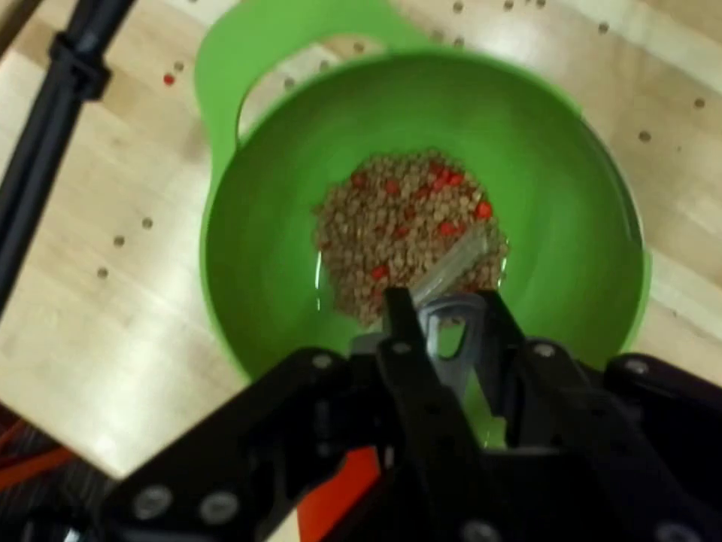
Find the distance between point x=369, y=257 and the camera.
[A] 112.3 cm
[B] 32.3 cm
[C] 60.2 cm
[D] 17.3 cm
[B]
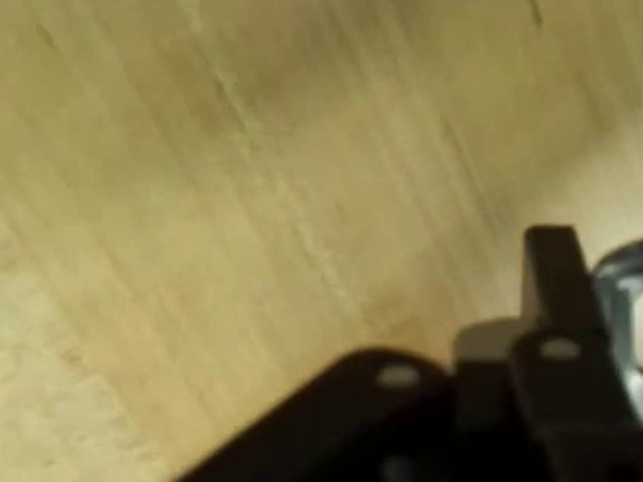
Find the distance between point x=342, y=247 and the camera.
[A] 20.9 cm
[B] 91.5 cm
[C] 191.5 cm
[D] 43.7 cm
[A]
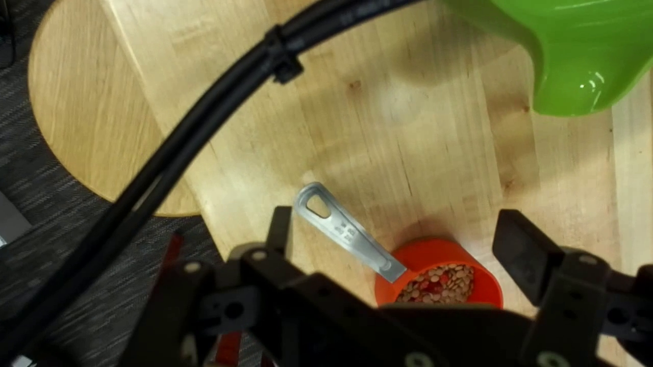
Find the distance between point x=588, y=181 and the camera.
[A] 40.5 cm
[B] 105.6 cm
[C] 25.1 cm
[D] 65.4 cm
[C]
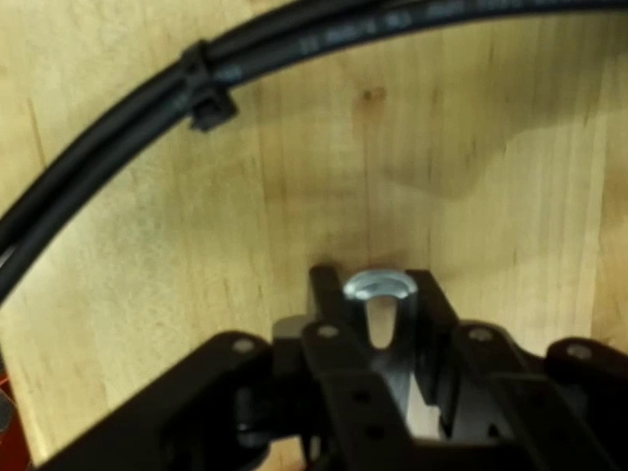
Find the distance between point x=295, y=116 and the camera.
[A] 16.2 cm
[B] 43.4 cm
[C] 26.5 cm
[A]
